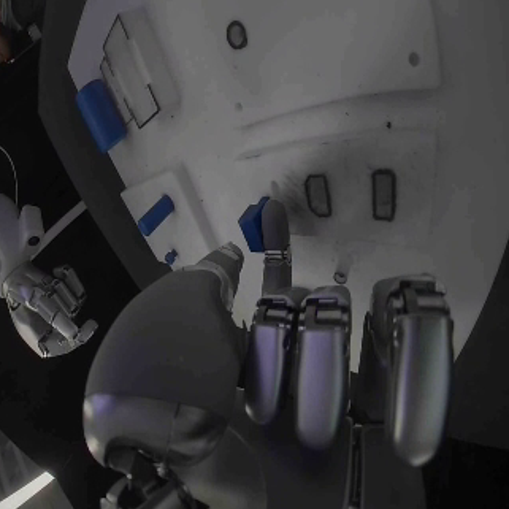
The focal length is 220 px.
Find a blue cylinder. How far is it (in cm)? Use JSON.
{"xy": [164, 206], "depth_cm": 20.4}
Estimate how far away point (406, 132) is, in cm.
7.4
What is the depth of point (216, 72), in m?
0.108
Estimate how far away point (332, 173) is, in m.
0.107
